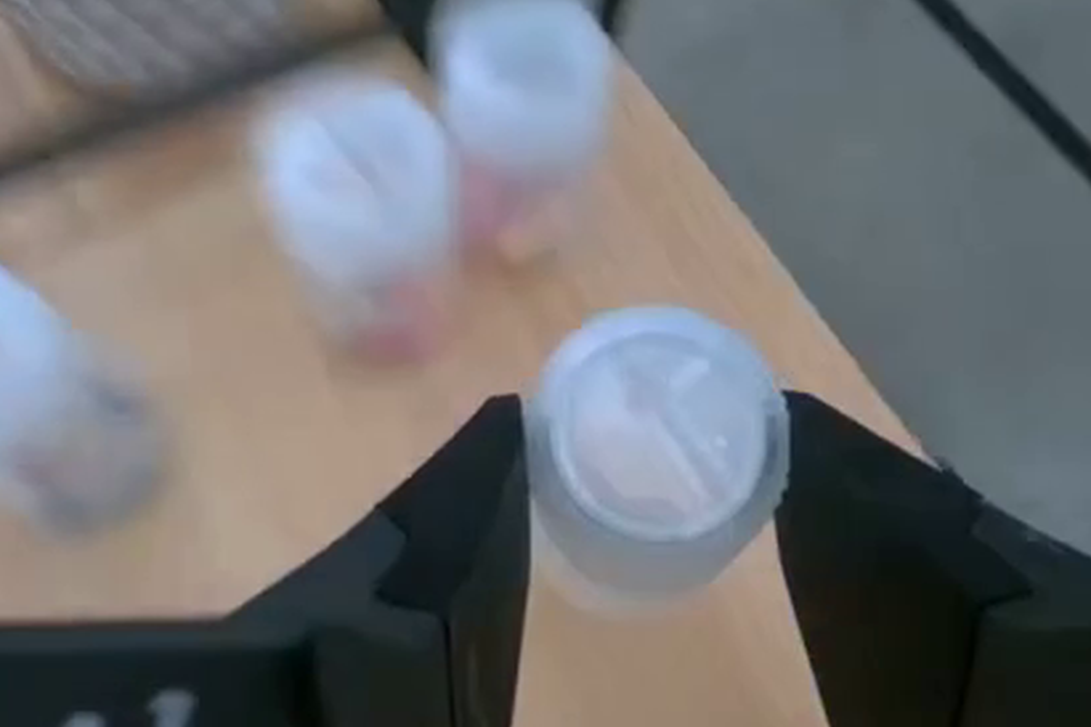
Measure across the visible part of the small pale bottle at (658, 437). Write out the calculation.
Real span ≈ 3.7 cm
Endpoints: (658, 309), (658, 595)
Span in pixels = 595 − 309 = 286 px
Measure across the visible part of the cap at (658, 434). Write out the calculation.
Real span ≈ 3.8 cm
Endpoints: (658, 309), (658, 598)
Span in pixels = 598 − 309 = 289 px
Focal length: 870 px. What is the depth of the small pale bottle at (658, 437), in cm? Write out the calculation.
Depth = focal length × real span / span in pixels = 870 × 3.7 / 286 = 11.3 cm
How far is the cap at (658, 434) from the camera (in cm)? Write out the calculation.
Depth = focal length × real span / span in pixels = 870 × 3.8 / 289 = 11.4 cm
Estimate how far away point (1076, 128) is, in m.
1.494
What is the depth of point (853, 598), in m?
0.082
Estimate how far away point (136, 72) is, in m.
0.364
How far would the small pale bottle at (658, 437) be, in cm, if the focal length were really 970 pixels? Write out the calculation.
Depth = focal length × real span / span in pixels = 970 × 3.7 / 286 = 12.5 cm
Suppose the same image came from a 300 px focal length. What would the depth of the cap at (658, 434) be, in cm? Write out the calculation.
Depth = focal length × real span / span in pixels = 300 × 3.8 / 289 = 3.9 cm
